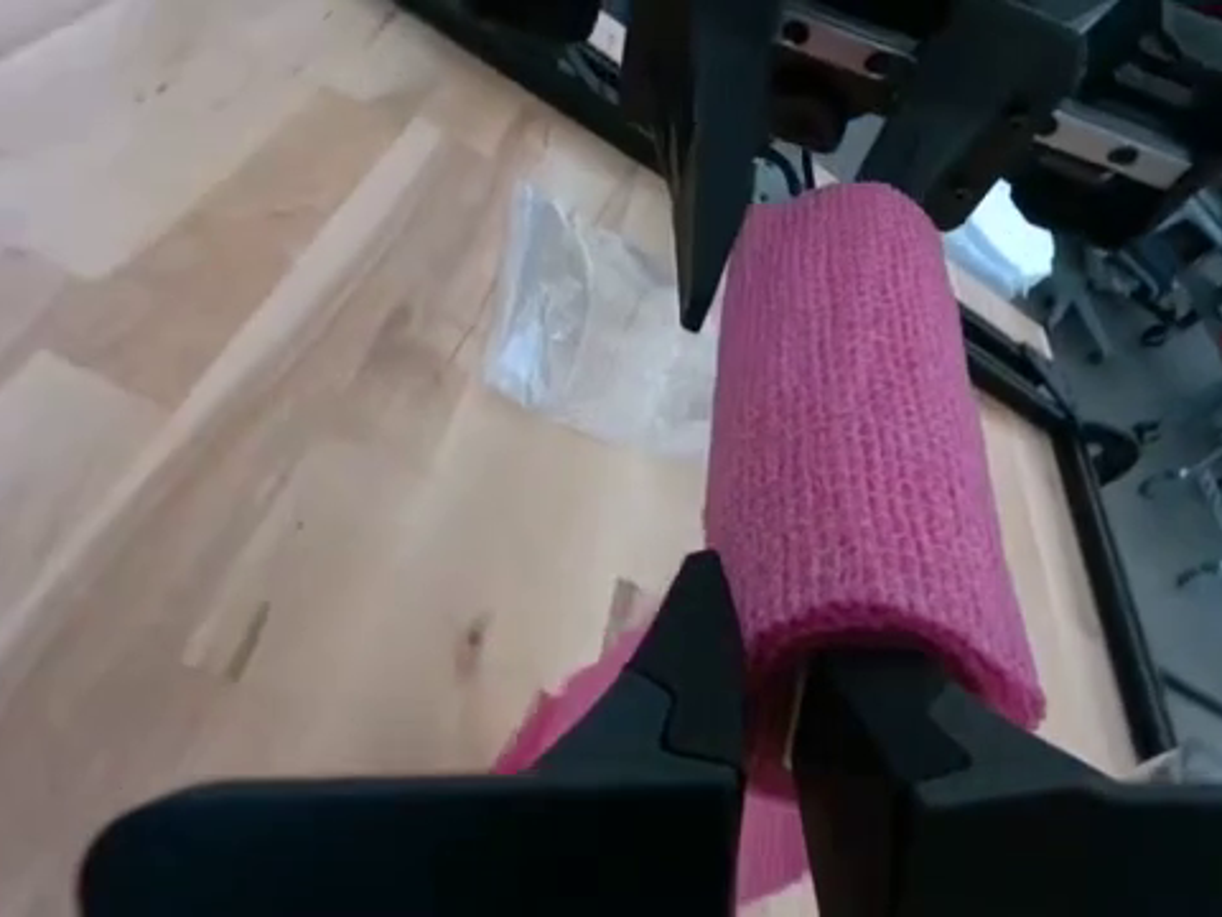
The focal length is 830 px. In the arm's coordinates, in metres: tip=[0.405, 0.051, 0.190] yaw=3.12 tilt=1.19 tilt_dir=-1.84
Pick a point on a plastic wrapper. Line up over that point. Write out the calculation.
Plastic wrapper: at (596, 360)
Where the gripper would land: (763, 599)
Error right in the image ≈ 0.044 m (measured in the arm's xy plane; from this camera angle, the point appears left of the landing spot)
Error up in the image ≈ 0.265 m
Image right, in the arm's axes = (cos(yaw), sin(yaw)) = (cos(3.12), sin(3.12)) = (-1.000, 0.022)
Image up, in the arm's axes = (-sin(yaw), cos(yaw)) = (-0.022, -1.000)
Move = error right × image right + error up × image up = 0.044 × (-1.000, 0.022) + 0.265 × (-0.022, -1.000) = (-0.050, -0.264) m
Target = tip + move = (0.405, 0.051) + (-0.050, -0.264) = (0.355, -0.213) m
Length of the move = √((-0.050)² + (-0.264)²) = 0.269 m
Lined up before the move (within 0.02 m)? 0.269 ≥ 0.02, so no
